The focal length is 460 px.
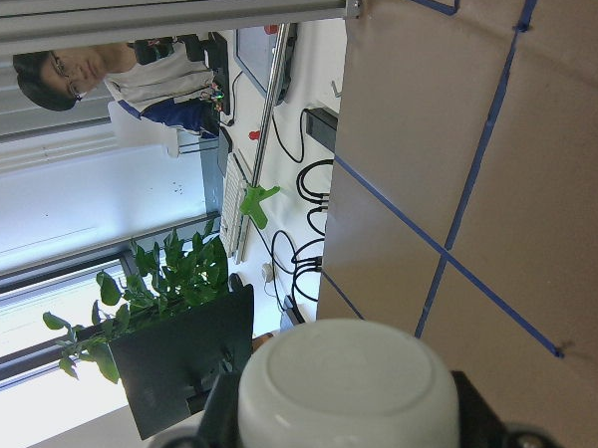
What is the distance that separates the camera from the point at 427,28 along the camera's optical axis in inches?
18.21

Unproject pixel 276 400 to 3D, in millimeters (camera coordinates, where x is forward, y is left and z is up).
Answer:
(112, 5, -43)

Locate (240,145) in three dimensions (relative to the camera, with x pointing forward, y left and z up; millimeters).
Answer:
(1208, 152, 204)

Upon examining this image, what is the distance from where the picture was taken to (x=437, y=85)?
0.473 m

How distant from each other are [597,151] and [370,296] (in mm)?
425

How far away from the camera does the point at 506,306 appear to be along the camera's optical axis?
47.7 cm

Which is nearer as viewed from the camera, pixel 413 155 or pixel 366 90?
pixel 413 155

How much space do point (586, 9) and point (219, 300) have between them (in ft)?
2.695

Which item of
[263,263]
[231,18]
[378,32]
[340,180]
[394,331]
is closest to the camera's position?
[394,331]

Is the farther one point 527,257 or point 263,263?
point 263,263

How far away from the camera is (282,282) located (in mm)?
1231

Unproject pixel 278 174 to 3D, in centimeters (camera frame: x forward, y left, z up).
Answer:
(106.2, 4.7, 11.4)

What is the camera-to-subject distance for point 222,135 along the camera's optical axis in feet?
4.317

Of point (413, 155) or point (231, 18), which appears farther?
point (413, 155)

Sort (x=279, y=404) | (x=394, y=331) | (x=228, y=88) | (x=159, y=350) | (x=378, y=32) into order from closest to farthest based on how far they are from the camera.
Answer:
(x=279, y=404) → (x=394, y=331) → (x=378, y=32) → (x=159, y=350) → (x=228, y=88)

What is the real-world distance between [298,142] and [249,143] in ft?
0.823

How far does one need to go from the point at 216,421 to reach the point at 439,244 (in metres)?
0.460

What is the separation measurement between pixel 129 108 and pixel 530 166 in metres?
1.392

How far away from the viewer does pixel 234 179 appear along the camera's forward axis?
4.121ft

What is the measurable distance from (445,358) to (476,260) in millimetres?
170

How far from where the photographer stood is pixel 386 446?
3.98 inches

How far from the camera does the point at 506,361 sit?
1.643ft

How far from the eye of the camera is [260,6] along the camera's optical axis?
0.466m
